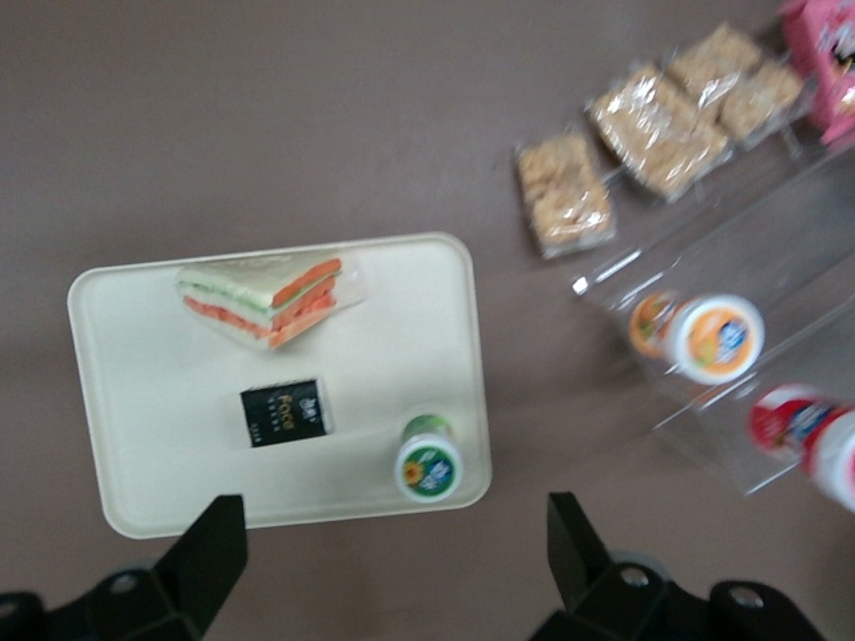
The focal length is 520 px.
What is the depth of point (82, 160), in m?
0.480
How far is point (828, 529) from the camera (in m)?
0.521
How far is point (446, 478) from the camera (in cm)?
41.9
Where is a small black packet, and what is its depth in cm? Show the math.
Location: (283, 413)
Edges: (246, 420), (321, 406)
Size in pixels = √((321 − 246)² + (420 − 406)²) = 76 px
Actual size ≈ 7.1 cm
Distance = focal length × actual size / size in pixels = 520 × 7.1 / 76 = 48.6 cm
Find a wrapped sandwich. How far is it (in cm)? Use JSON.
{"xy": [269, 298], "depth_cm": 39.1}
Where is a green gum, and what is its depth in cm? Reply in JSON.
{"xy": [428, 465], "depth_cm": 41.7}
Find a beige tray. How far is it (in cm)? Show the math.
Location: (135, 402)
Edges: (86, 408), (482, 367)
Size in pixels = √((482 − 86)² + (408 − 367)²) = 398 px
Actual size ≈ 39.0 cm
Distance = focal length × actual size / size in pixels = 520 × 39.0 / 398 = 51.0 cm
